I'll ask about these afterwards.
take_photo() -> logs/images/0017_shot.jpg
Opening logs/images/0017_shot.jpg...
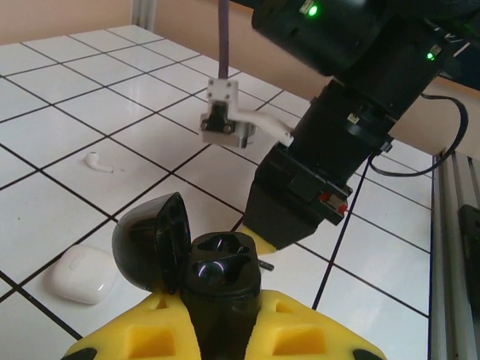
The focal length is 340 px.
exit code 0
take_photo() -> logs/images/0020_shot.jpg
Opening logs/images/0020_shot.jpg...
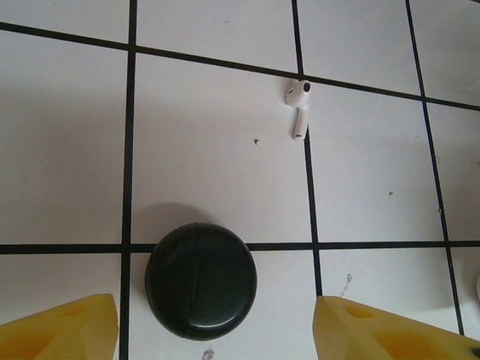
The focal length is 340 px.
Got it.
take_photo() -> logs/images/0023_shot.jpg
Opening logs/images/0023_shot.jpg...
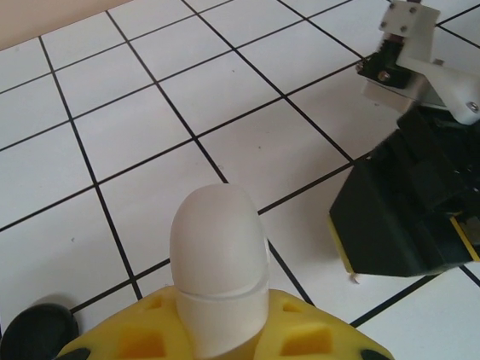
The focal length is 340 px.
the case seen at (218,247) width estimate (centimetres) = 2.0
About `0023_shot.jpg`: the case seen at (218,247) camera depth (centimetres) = 6.4
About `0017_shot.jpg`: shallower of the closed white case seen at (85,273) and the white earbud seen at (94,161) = closed white case
